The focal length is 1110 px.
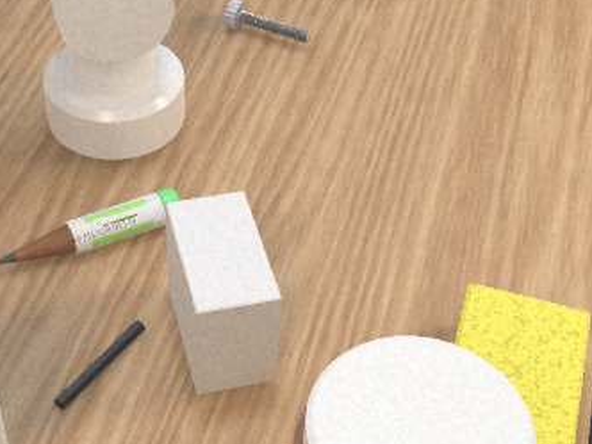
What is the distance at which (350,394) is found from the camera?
35.0 cm

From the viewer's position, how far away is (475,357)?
364mm

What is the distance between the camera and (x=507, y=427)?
1.135 ft

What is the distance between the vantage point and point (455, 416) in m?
0.347

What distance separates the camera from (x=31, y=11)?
70.5cm

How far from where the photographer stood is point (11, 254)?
21.42 inches

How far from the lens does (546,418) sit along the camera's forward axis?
1.546ft

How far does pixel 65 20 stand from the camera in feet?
1.780
